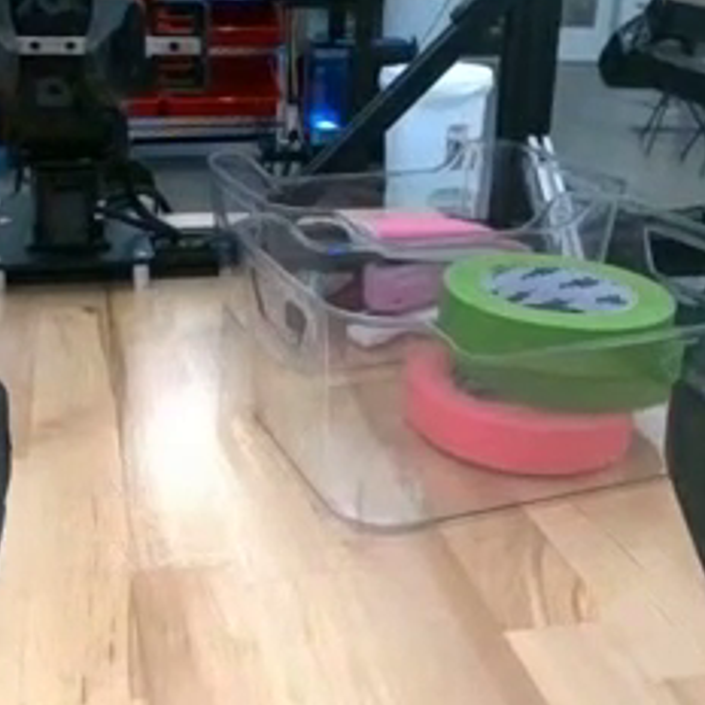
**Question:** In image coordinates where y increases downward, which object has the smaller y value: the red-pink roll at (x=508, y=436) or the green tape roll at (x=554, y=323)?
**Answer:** The green tape roll.

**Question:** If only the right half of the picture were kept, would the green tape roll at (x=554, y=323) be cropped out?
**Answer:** No.

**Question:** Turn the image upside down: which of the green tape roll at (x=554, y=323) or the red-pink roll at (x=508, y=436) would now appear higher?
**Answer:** The red-pink roll.

